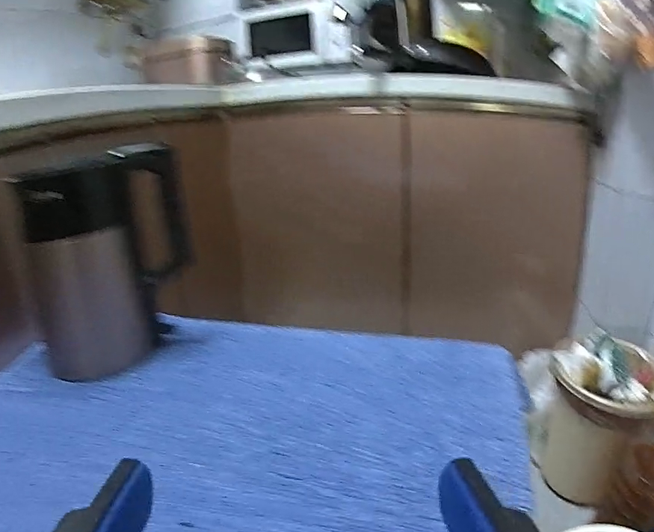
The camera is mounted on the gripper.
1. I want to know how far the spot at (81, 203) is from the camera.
419 mm
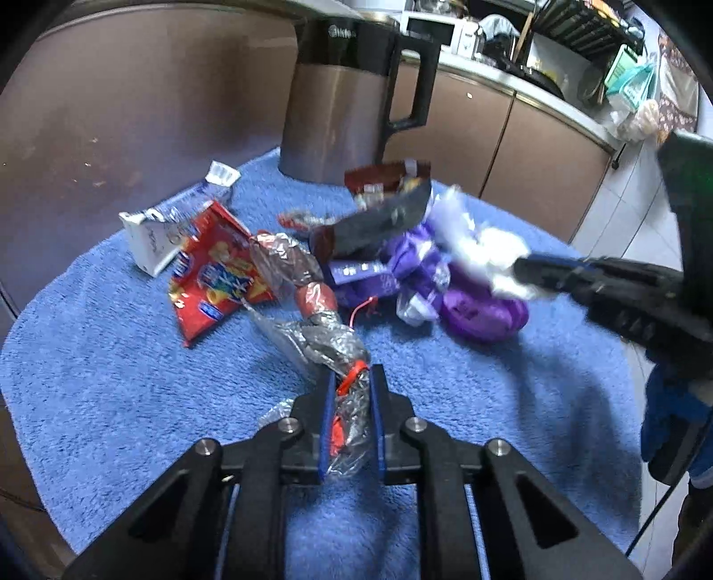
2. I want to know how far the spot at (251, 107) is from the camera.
341 mm
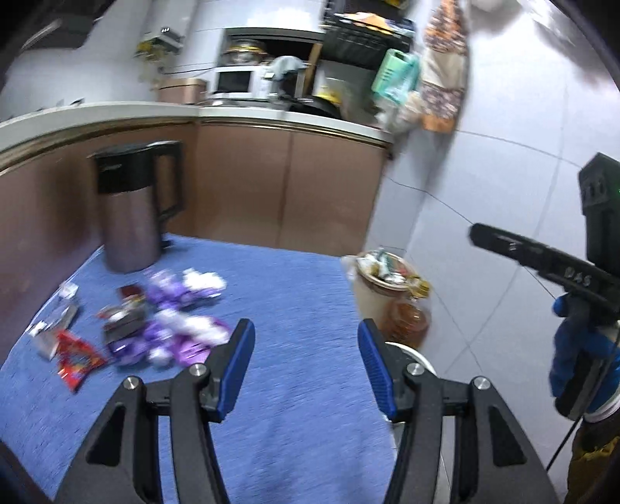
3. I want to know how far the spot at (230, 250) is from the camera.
520 mm
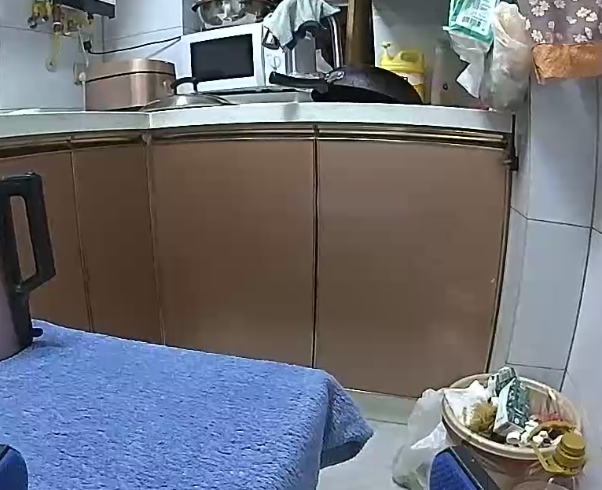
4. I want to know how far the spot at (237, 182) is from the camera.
1199 mm
